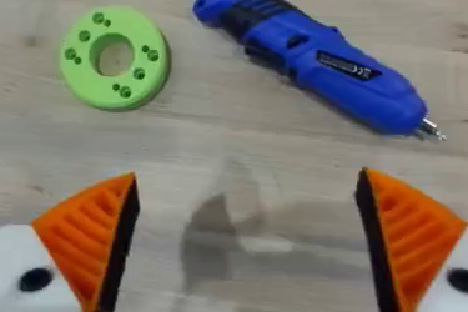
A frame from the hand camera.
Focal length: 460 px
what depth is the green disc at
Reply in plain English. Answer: 38.3 cm, roughly.
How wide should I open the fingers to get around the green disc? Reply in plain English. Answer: 9.1 cm wide.
